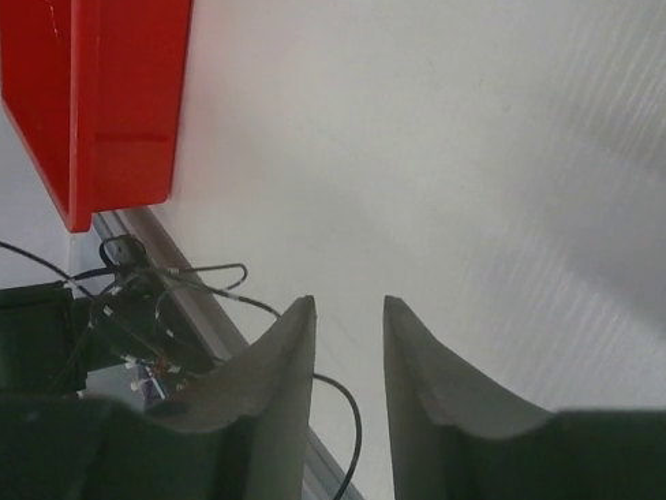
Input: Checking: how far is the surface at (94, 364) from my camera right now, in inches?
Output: It's 16.7 in away.
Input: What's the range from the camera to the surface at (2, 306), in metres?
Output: Somewhere near 0.387 m.
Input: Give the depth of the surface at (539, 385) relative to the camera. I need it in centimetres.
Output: 19.0 cm, roughly.
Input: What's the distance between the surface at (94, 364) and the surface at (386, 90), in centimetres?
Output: The distance is about 32.8 cm.
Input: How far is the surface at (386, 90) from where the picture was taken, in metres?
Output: Its depth is about 0.234 m.
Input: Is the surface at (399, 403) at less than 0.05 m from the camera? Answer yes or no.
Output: no
